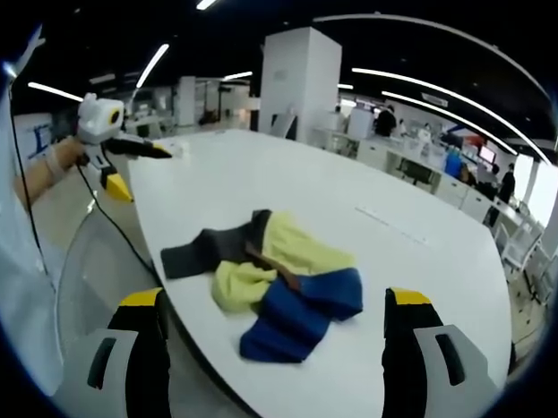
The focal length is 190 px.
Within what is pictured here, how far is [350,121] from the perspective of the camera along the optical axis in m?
2.285

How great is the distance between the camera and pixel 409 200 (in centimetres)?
70.8

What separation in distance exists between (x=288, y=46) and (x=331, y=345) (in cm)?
361.3

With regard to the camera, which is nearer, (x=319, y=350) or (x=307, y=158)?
(x=319, y=350)

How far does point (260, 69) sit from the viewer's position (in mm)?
2997

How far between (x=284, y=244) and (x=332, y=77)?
11.779ft

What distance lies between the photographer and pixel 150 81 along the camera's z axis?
13.340ft

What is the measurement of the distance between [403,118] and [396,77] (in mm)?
2462

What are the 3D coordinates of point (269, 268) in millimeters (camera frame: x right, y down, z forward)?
(-17, 106, 330)

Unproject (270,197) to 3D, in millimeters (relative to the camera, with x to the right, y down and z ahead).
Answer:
(-28, -37, 600)

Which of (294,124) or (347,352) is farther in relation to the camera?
(294,124)

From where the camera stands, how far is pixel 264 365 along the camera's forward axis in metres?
0.191

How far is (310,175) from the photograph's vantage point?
31.82 inches

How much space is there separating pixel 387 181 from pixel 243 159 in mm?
765

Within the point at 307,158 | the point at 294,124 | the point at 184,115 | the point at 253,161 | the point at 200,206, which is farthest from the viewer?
the point at 184,115

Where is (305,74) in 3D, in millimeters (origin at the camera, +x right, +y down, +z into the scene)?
(426, -2073, 2383)

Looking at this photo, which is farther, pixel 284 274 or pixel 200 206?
pixel 200 206

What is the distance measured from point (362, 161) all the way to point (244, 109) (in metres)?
5.633

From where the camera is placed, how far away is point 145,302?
8.4 centimetres

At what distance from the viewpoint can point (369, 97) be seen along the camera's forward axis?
561.5cm

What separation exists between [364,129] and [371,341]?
2577 millimetres

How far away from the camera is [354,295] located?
258 millimetres

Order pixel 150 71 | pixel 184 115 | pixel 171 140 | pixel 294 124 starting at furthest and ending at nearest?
pixel 184 115 → pixel 150 71 → pixel 294 124 → pixel 171 140
